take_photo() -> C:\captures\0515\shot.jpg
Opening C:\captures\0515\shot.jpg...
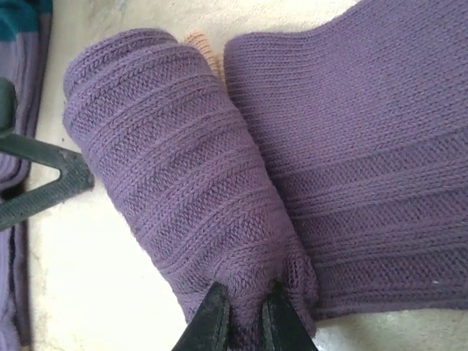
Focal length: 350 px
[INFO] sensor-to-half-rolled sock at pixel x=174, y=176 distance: 8.7 cm
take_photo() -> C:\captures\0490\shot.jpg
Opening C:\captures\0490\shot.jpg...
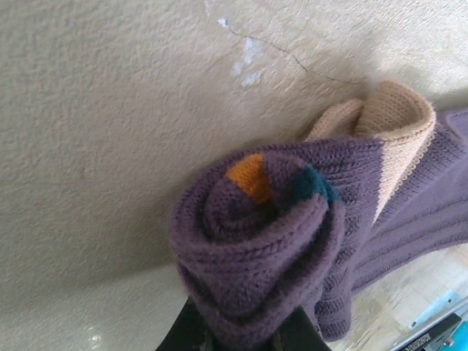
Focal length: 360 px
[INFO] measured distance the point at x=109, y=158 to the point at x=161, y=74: 2.0 cm
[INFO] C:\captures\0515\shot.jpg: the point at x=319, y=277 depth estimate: 9.7 cm
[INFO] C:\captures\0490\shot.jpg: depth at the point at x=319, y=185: 7.7 cm
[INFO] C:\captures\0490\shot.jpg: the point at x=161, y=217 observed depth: 8.8 cm
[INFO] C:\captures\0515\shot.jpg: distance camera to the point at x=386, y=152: 8.7 cm
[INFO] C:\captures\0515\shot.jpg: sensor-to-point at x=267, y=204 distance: 9.0 cm
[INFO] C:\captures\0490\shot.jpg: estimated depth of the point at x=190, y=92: 7.4 cm
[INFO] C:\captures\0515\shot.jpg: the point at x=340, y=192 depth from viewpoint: 9.4 cm
